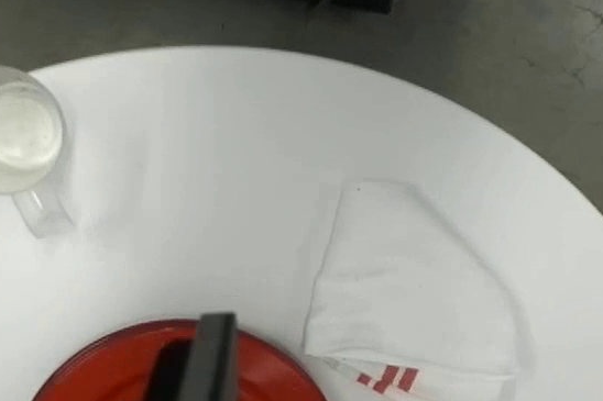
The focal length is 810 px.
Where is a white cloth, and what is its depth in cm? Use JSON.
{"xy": [412, 320], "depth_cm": 67.6}
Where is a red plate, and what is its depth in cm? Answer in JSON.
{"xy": [88, 399], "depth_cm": 61.2}
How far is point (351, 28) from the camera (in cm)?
142.2
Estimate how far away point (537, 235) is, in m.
0.680
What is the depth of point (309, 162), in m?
0.645
